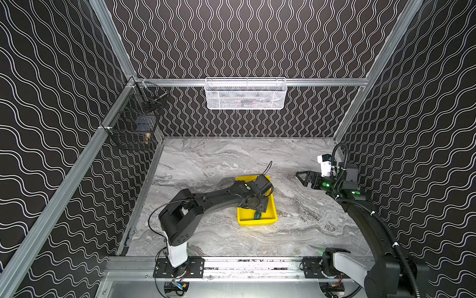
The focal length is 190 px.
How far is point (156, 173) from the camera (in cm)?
105.7
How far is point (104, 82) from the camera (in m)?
0.76
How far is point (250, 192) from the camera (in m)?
0.63
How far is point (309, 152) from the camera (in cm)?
116.1
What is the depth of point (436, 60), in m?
0.62
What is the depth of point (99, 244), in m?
0.72
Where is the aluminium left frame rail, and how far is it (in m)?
(55, 199), 0.530 m
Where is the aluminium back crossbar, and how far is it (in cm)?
(138, 81), 92.9 cm
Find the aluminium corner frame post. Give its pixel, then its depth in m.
(363, 92), 0.976 m
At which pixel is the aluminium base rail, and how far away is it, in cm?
(117, 269), 77.2 cm
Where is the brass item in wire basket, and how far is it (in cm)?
(146, 137), 83.6 cm
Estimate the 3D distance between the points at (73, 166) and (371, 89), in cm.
132.4
